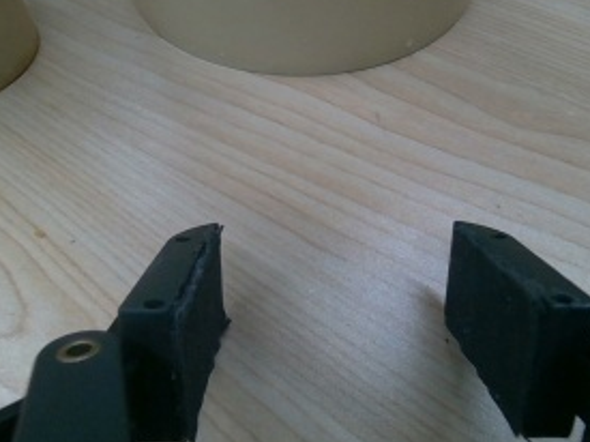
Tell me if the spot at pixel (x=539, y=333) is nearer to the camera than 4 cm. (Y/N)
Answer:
N
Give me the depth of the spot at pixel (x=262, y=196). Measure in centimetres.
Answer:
12.6 cm
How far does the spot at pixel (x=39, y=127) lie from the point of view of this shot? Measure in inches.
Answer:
5.5 in
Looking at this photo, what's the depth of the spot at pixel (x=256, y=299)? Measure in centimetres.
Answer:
11.0 cm
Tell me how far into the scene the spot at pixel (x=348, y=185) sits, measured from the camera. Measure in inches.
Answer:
5.0 in
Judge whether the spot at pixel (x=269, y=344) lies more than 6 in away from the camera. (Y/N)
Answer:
N
